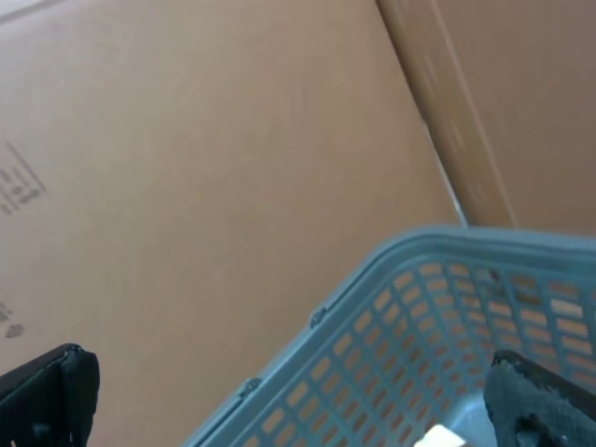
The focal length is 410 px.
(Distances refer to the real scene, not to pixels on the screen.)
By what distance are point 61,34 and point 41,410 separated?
426mm

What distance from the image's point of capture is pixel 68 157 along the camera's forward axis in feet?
1.318

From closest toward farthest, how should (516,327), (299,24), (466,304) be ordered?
(516,327) → (466,304) → (299,24)

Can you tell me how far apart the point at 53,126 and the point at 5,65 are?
65 mm

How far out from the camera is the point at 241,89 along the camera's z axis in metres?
0.494

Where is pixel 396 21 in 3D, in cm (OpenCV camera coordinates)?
(14.4, -29.4, 59.4)

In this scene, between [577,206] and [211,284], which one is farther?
[577,206]

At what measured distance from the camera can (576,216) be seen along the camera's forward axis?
54.6cm

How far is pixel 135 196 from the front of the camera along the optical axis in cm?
44.0

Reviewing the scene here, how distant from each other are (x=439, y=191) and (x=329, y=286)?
0.265 m

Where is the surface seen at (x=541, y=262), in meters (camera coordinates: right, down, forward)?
(0.226, 0.036, 0.379)

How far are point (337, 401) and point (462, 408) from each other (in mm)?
200

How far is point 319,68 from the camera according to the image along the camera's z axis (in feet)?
1.804

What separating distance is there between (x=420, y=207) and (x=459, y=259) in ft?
0.760

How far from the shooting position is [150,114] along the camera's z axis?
1.446 ft

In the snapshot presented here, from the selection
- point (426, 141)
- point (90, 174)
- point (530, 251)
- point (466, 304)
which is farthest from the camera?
point (426, 141)

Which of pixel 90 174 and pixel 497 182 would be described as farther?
pixel 497 182

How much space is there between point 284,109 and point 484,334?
1.222 ft

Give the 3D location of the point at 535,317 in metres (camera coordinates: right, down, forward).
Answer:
(0.242, 0.096, 0.417)

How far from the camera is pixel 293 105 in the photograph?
1.749 feet

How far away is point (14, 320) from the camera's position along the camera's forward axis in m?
0.390

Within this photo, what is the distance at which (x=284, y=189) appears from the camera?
0.538m

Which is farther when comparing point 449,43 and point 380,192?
point 380,192
